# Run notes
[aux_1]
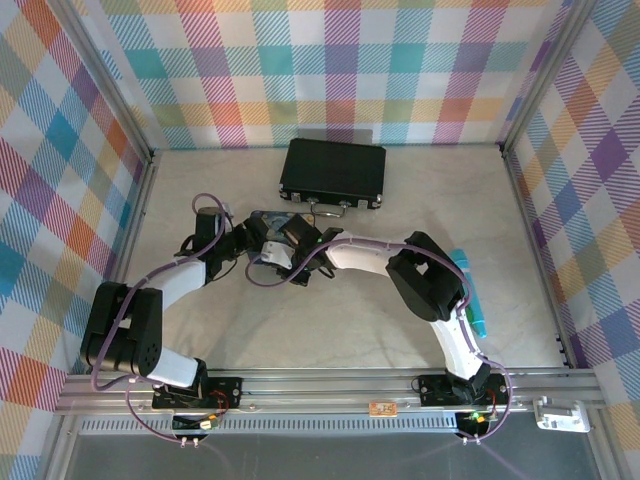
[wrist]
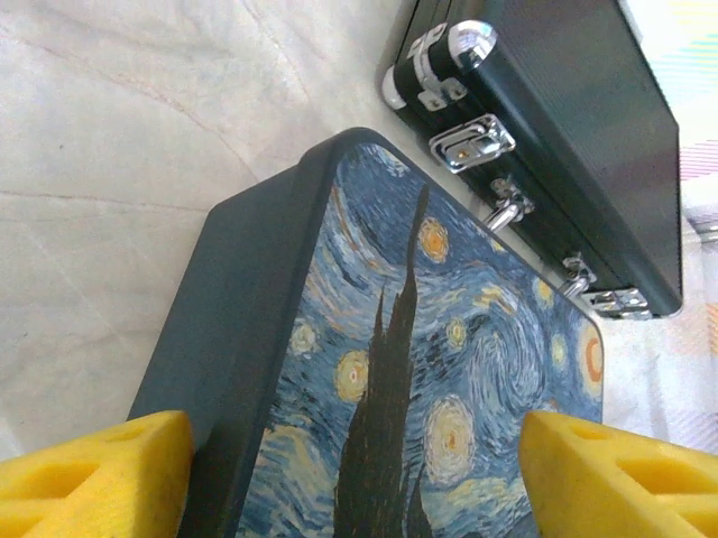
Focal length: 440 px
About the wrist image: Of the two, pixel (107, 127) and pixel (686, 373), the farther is pixel (686, 373).
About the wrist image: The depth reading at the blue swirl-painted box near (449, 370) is 12.5 cm.
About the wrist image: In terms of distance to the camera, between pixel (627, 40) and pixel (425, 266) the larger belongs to pixel (627, 40).
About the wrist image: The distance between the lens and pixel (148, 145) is 15.5 cm.
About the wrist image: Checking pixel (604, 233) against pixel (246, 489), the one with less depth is pixel (246, 489).
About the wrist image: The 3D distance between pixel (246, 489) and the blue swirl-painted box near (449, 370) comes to 6.6 cm.
